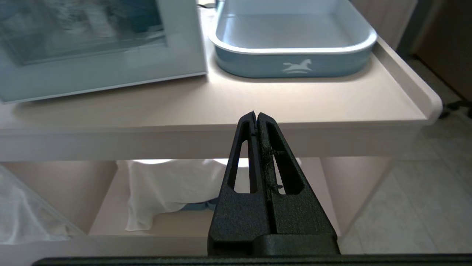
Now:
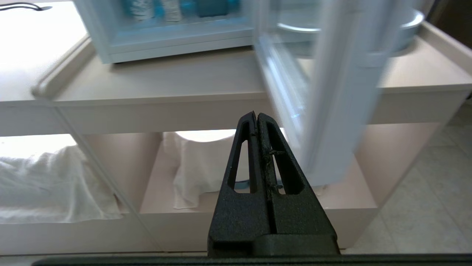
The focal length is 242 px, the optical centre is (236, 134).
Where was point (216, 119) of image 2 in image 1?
[138, 150]
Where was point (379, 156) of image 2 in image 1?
[344, 181]
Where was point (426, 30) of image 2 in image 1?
[382, 50]
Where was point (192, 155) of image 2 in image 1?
[141, 177]
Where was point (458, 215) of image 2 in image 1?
[438, 236]
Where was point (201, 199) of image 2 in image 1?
[155, 221]
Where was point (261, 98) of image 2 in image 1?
[182, 131]
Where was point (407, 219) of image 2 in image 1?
[385, 239]
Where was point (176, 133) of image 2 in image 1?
hidden
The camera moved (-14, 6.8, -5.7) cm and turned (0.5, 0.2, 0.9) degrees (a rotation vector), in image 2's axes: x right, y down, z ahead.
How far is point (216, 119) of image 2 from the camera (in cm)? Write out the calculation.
Match in image 1: (138, 150)
Lens distortion: small
Without the rotation = (138, 150) rotated by (-0.5, -0.2, -0.9) degrees = (137, 154)
Parallax in x = 137 - 216 = -79 px
Pixels from centre = 137 - 236 = -99 px
Depth = (focal length * move right - pixels from centre * move ahead) / parallax = (242 * (-14) - (-99) * (-5.7)) / (-79) = (-3388 - 564.3) / (-79) = -3952.3 / (-79) = 50.0 cm
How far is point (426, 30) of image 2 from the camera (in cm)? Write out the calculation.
Match in image 1: (382, 50)
Lens distortion: small
Without the rotation = (382, 50) rotated by (-0.5, -0.2, -0.9) degrees = (379, 50)
Parallax in x = 379 - 426 = -47 px
Pixels from centre = 379 - 236 = 143 px
Depth = (focal length * move right - pixels from centre * move ahead) / parallax = (242 * (-14) - 143 * (-5.7)) / (-47) = (-3388 - (-815.1)) / (-47) = -2572.9 / (-47) = 54.7 cm
